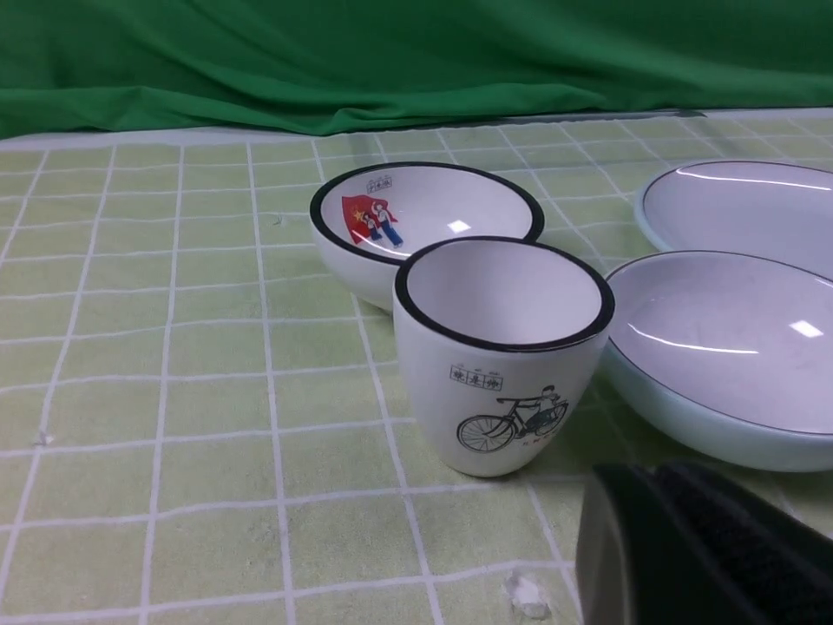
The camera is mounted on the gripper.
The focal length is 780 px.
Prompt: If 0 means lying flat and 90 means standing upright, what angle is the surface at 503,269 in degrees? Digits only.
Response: 73

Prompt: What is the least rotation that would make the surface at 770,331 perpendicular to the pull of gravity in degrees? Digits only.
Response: 56

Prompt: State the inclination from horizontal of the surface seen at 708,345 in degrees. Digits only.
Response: 27

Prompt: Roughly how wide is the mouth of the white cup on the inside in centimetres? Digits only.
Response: 7.0

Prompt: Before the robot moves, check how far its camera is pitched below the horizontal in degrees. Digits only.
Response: 35

